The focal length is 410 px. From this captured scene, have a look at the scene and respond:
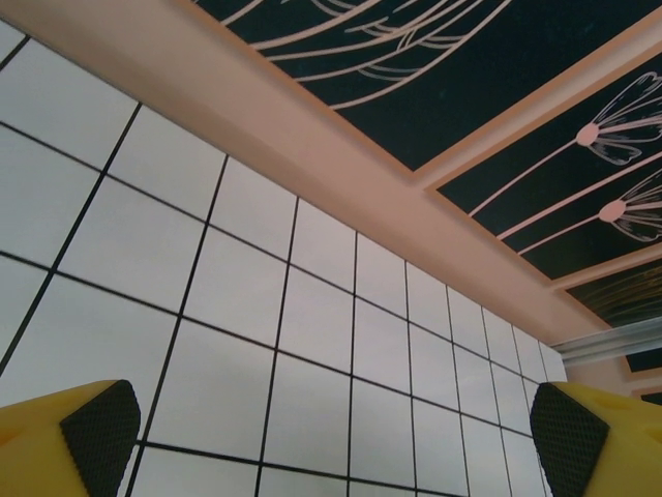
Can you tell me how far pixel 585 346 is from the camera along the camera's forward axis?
837 mm

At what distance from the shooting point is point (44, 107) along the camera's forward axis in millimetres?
343

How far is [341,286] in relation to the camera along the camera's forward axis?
0.50 meters

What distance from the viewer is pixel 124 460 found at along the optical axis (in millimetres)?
90

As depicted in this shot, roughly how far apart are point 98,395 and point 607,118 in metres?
0.50

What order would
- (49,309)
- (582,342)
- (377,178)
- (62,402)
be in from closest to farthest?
(62,402)
(49,309)
(377,178)
(582,342)

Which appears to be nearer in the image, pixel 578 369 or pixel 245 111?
pixel 245 111

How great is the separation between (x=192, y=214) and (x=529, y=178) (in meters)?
0.39

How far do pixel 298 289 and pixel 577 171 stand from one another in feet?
1.16

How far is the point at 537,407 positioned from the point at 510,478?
1.926 ft

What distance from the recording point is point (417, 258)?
0.62m

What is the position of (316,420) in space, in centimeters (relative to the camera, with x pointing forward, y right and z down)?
(39.5, -1.3, 16.5)

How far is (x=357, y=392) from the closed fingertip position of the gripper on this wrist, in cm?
37.1

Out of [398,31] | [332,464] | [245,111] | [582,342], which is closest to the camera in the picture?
[398,31]

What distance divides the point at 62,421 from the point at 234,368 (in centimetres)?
30.1

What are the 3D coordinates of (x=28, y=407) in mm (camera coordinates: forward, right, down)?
(77, -57, 30)

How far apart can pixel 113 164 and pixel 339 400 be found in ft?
1.03

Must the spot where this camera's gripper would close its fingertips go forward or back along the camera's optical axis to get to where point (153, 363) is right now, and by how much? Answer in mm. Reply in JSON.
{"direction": "forward", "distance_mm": 224}

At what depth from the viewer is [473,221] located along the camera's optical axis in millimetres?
559

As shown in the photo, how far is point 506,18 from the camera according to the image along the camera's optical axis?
343mm

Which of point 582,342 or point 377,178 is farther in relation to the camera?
point 582,342

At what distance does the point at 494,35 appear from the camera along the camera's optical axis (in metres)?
0.36

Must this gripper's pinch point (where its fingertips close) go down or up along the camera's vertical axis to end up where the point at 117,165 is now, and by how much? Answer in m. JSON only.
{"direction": "up", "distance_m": 0.111}

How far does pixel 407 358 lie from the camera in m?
0.52

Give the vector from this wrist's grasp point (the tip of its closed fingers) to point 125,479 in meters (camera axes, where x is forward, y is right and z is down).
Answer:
(0.181, -0.140, 0.121)

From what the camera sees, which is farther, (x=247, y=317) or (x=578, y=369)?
(x=578, y=369)

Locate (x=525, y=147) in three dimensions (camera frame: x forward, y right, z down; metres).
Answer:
(0.452, 0.219, -0.115)
